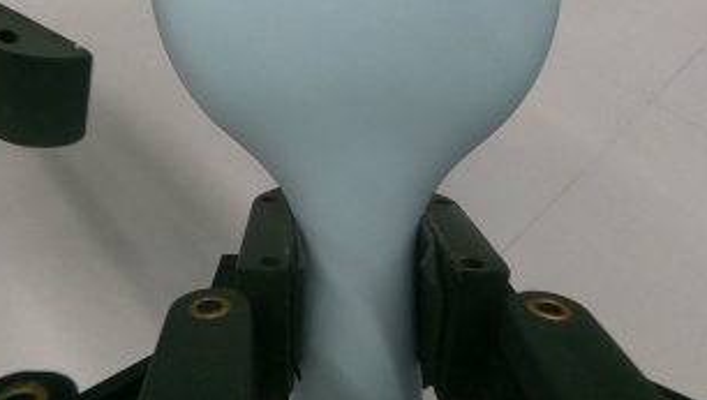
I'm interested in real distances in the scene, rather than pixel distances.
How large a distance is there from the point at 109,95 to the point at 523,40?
0.712ft

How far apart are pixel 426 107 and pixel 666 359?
0.154m

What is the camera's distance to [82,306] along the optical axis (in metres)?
0.174

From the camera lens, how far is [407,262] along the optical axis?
8.8 cm

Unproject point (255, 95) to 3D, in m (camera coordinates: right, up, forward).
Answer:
(-0.013, 0.014, 0.068)

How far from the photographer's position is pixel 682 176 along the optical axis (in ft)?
0.721

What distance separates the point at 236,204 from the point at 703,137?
0.672ft

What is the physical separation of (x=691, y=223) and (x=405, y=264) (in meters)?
0.171

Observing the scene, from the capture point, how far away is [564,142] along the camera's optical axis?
229 millimetres

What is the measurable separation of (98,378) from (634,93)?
0.258m

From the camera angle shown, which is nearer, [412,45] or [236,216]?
[412,45]

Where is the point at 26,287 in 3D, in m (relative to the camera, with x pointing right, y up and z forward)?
(-0.122, -0.033, 0.177)

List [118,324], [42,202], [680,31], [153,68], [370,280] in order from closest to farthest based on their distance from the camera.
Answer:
[370,280] → [118,324] → [42,202] → [153,68] → [680,31]

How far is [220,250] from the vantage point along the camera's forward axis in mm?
190

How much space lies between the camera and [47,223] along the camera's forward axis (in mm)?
193

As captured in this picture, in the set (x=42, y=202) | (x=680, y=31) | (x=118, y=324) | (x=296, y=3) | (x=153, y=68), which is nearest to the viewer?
(x=296, y=3)

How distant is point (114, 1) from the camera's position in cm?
27.9

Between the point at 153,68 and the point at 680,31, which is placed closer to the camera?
the point at 153,68

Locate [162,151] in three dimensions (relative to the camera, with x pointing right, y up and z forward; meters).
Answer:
(-0.085, 0.021, 0.217)

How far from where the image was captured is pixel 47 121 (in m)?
0.078

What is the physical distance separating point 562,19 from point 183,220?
0.731 feet

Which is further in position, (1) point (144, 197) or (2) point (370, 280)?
(1) point (144, 197)

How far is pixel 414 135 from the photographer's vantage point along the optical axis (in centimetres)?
7.5
